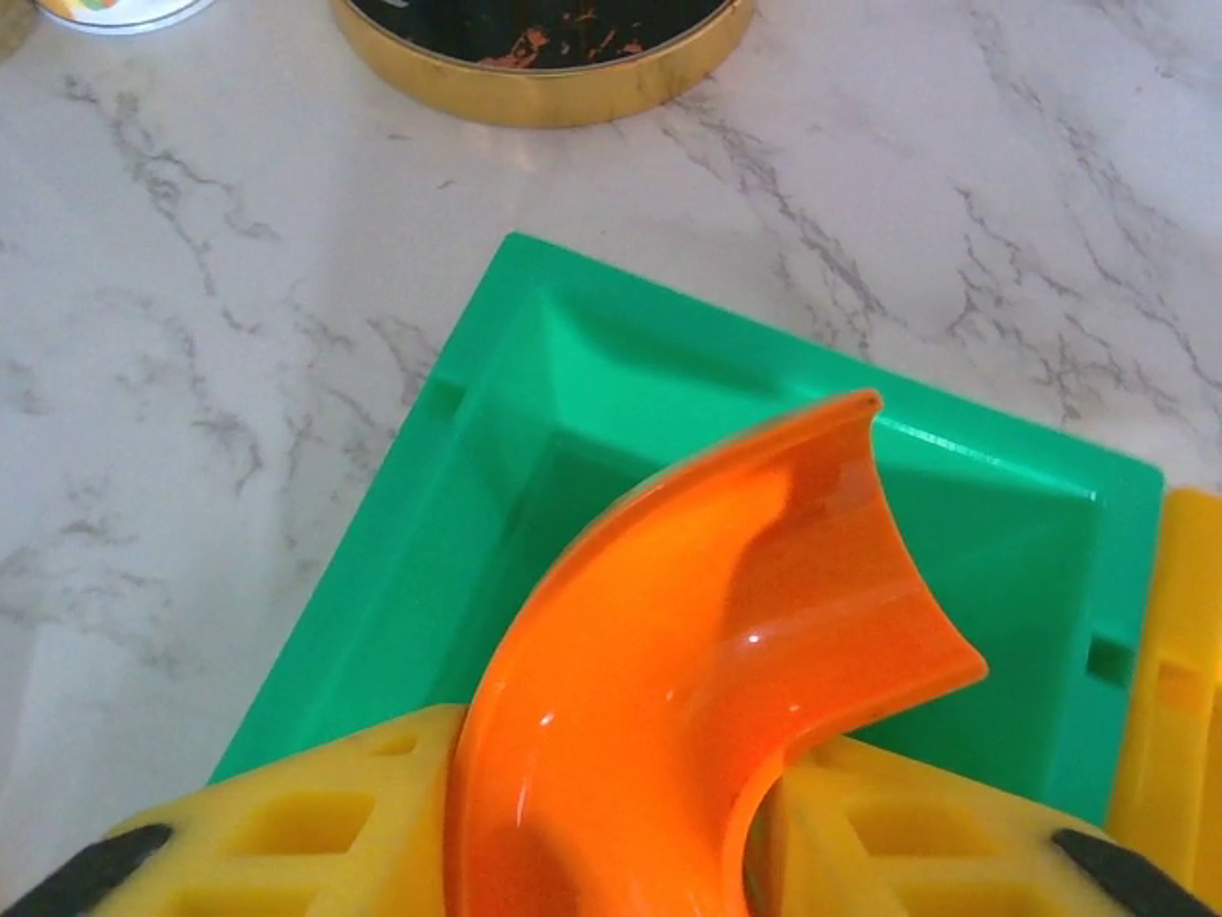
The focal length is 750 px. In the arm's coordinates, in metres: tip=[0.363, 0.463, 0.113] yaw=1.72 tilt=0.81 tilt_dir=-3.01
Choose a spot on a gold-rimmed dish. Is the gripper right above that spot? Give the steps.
Gold-rimmed dish: pixel (535, 46)
Spot straight below the gripper: (615, 754)
Error right in the picture ≈ -0.024 m
Error up in the picture ≈ 0.198 m
Picture right, in the arm's axes = (cos(yaw), sin(yaw)) = (cos(1.72), sin(1.72)) = (-0.149, 0.989)
Picture up, in the arm's axes = (-sin(yaw), cos(yaw)) = (-0.989, -0.149)
Move = error right × picture right + error up × picture up = -0.024 × (-0.149, 0.989) + 0.198 × (-0.989, -0.149) = (-0.192, -0.053) m
New position = tip + move = (0.363, 0.463) + (-0.192, -0.053) = (0.171, 0.410) m
Length of the move = √((-0.192)² + (-0.053)²) = 0.199 m
Lined up (within 0.02 m)? 0.199 ≥ 0.02, so no
